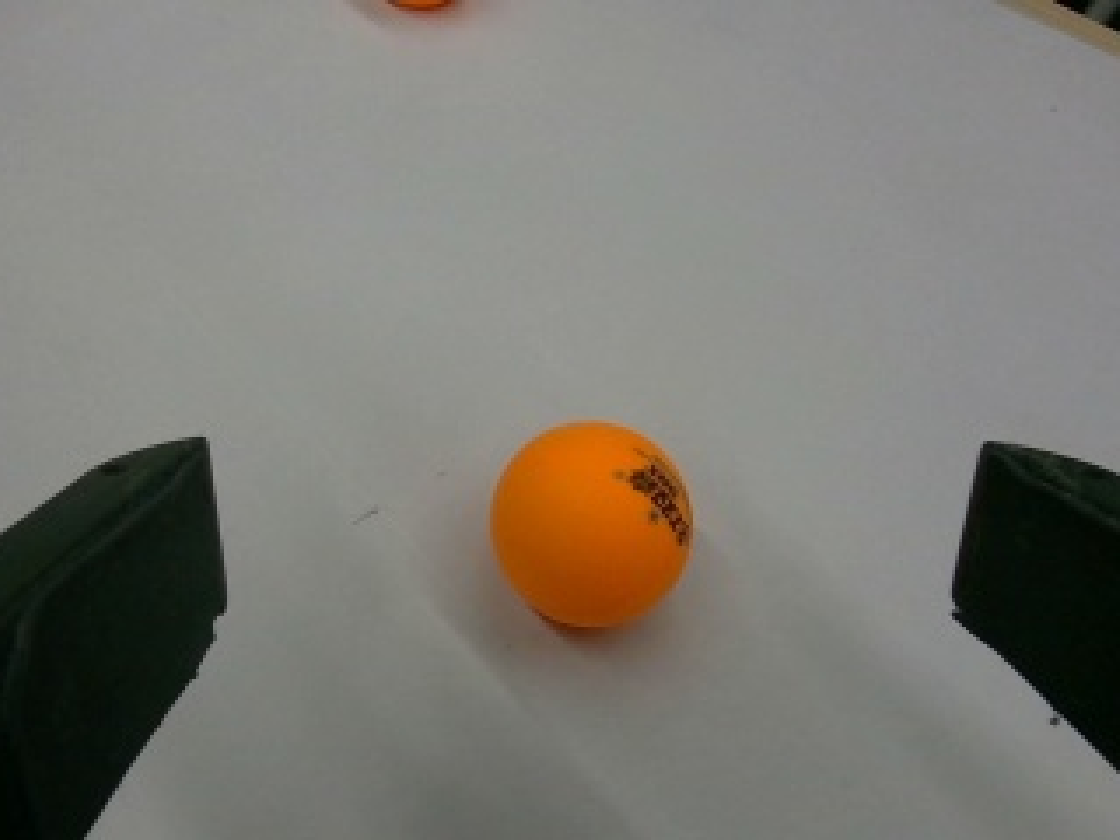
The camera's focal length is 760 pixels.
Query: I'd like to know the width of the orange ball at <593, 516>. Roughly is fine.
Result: 4 cm.
